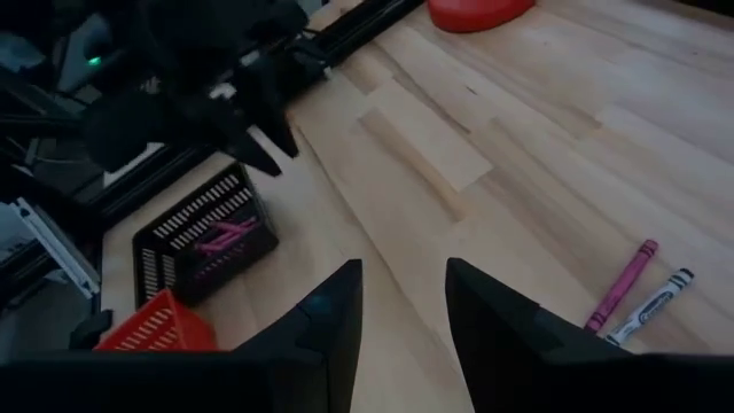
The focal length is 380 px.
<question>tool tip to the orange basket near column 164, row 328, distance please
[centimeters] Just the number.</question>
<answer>35.1</answer>
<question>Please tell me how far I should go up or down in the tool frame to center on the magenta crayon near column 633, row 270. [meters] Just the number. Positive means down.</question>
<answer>0.077</answer>
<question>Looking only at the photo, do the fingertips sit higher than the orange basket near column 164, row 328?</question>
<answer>yes</answer>
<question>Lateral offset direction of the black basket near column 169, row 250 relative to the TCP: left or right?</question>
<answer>left</answer>
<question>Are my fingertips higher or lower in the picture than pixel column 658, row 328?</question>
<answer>higher</answer>
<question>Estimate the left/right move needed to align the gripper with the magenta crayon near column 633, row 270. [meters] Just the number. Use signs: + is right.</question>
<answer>0.177</answer>
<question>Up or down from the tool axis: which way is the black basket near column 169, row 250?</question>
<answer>down</answer>
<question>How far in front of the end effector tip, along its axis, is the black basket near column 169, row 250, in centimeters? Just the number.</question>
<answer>30.4</answer>
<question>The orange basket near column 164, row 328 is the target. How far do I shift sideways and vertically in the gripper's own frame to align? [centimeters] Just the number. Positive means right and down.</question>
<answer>-21.4, 18.6</answer>
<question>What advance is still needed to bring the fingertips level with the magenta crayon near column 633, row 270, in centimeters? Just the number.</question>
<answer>13.5</answer>
